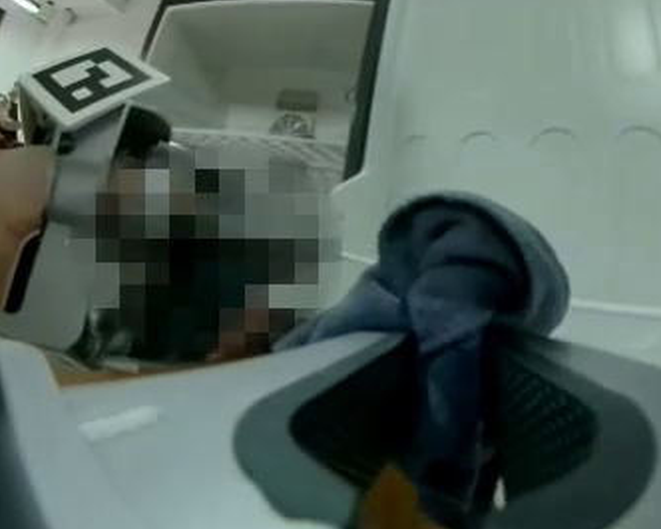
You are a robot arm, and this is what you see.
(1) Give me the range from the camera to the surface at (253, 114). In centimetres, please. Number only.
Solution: 59.4
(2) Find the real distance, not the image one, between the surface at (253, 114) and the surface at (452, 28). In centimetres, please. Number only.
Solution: 48.0
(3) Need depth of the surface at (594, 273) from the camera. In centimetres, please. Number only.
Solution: 15.0
